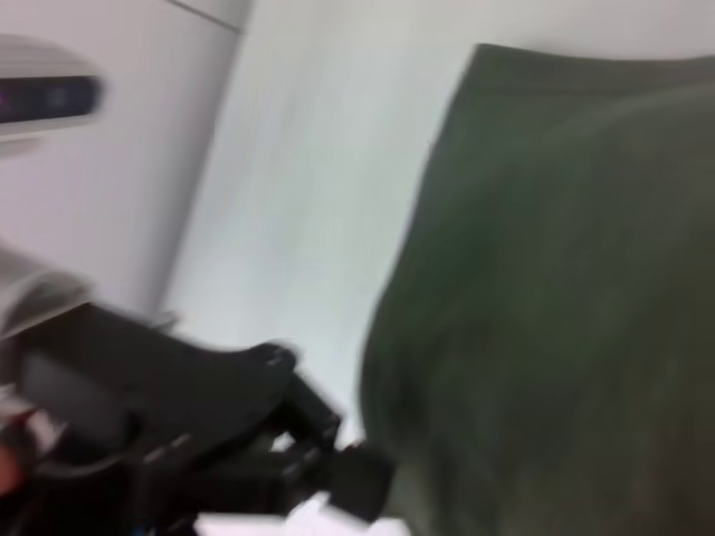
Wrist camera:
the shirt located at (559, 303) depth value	26 cm
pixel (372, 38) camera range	48 cm
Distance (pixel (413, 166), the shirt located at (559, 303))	17 cm
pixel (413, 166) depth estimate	40 cm
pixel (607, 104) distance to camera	27 cm
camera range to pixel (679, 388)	22 cm
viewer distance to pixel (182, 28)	73 cm
